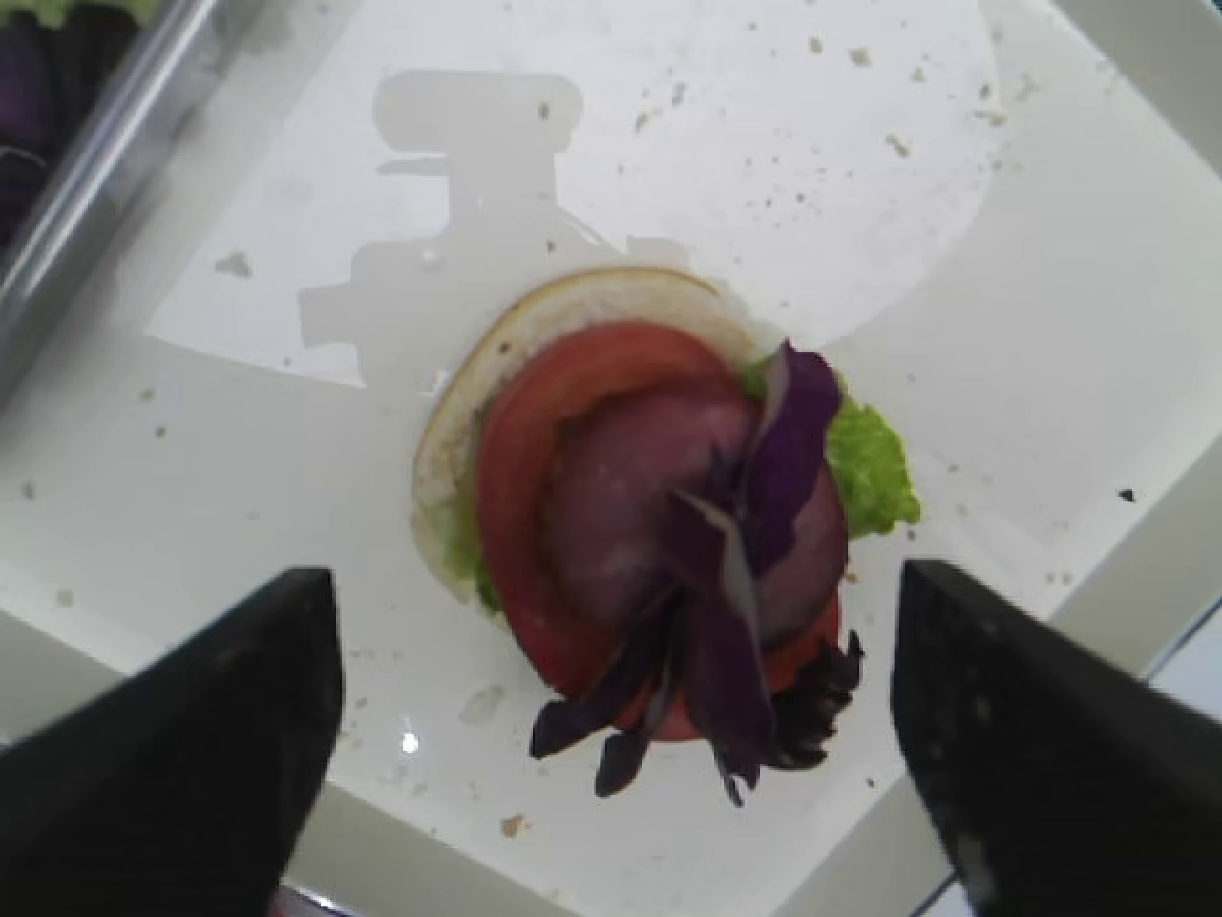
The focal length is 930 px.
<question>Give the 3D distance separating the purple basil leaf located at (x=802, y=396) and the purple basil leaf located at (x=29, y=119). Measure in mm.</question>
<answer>141 mm</answer>
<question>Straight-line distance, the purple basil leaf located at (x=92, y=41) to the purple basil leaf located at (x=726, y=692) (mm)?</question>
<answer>151 mm</answer>
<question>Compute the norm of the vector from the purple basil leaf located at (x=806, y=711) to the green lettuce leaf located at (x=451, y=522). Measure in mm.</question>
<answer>77 mm</answer>
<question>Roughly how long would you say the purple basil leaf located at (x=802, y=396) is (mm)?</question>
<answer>41 mm</answer>
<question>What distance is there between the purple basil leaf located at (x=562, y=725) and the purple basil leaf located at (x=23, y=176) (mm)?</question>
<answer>140 mm</answer>
